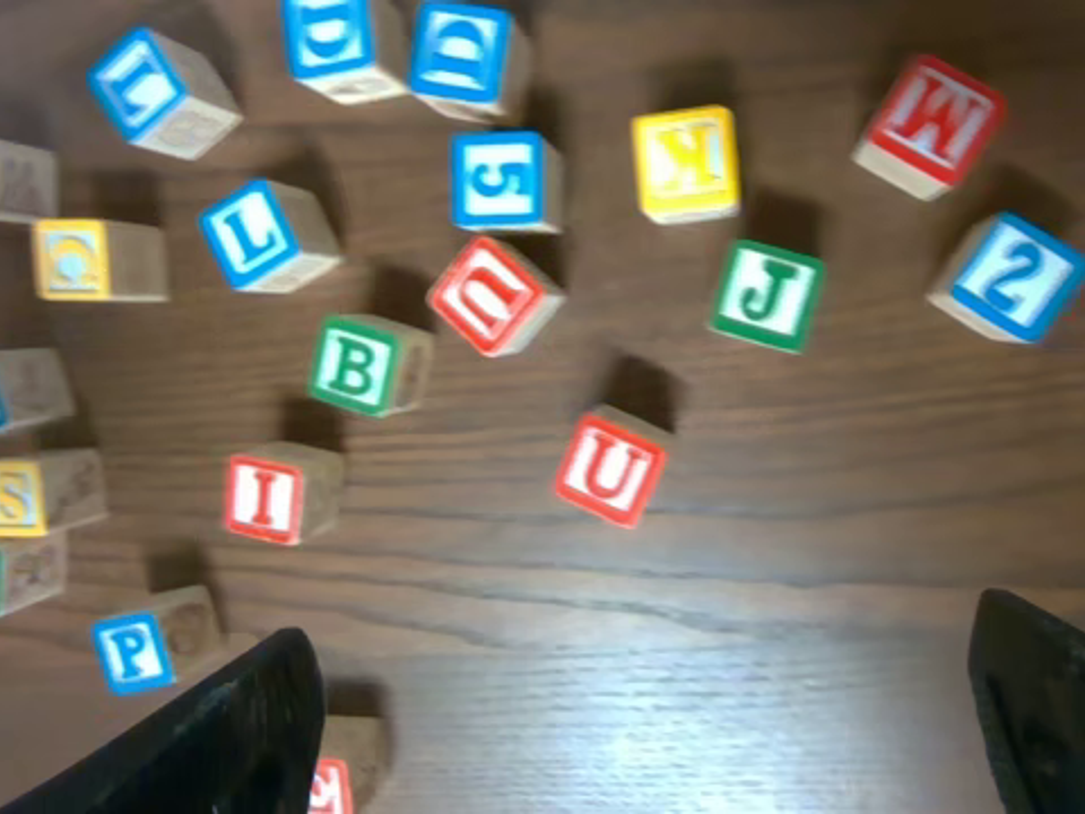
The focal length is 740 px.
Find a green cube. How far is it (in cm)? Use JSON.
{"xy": [771, 283], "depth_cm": 23.0}
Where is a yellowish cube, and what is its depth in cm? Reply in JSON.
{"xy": [686, 154], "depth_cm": 23.0}
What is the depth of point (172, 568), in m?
0.314
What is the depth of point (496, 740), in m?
0.298
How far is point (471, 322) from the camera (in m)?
0.248
